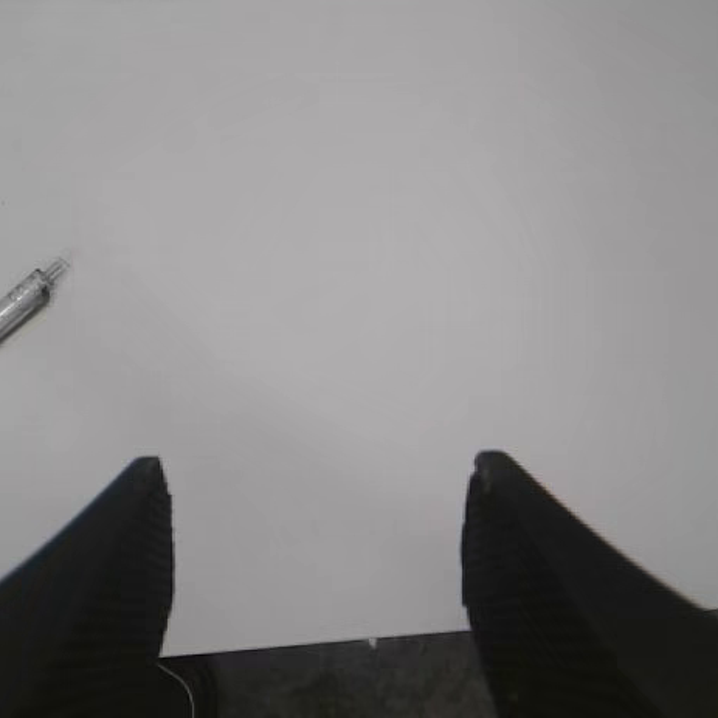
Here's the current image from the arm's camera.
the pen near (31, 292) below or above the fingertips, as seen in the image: Above
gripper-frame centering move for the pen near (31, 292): Left 13.3 centimetres, down 7.0 centimetres
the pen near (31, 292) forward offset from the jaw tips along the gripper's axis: 24.7 centimetres
